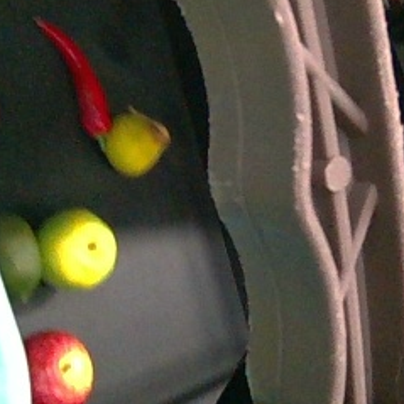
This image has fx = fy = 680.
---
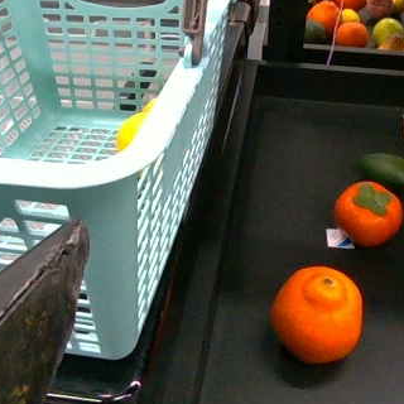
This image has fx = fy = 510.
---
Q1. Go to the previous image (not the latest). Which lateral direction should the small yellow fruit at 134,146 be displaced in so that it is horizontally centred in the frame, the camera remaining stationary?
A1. Right.

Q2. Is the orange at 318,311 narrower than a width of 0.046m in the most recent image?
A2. No.

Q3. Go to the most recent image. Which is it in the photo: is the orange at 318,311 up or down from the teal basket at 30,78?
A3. Down.

